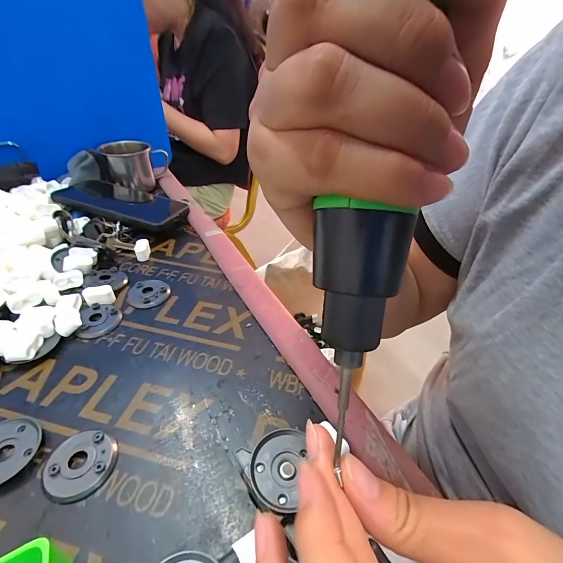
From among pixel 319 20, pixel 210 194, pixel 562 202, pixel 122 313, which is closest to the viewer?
pixel 319 20

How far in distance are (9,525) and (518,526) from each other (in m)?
0.249

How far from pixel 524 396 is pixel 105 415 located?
26.7cm

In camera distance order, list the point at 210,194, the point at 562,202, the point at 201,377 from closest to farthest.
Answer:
the point at 562,202 < the point at 201,377 < the point at 210,194

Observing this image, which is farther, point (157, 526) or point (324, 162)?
point (157, 526)

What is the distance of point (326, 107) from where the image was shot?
0.254 feet

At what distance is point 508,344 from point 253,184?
1.014 metres

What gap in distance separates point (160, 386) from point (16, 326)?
140 mm

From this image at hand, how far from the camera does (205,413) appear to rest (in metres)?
0.230

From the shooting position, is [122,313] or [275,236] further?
[275,236]

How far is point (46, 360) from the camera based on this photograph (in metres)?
0.258

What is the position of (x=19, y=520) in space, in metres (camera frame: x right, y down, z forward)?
(-0.149, 0.136, 0.178)

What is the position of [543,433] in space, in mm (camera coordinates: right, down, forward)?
(140, 81, 168)

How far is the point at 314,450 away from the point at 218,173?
963mm

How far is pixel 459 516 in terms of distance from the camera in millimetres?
109

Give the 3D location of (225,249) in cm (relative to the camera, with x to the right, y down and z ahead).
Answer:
(-6.8, -3.8, 38.0)

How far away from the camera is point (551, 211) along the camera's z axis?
16.5 cm

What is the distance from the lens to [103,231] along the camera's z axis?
1.239ft

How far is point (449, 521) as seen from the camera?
0.354 feet

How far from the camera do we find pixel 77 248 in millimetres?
334

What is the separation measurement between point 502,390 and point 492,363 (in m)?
0.015

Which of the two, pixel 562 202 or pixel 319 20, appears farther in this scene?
pixel 562 202

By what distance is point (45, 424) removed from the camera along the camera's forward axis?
219 mm
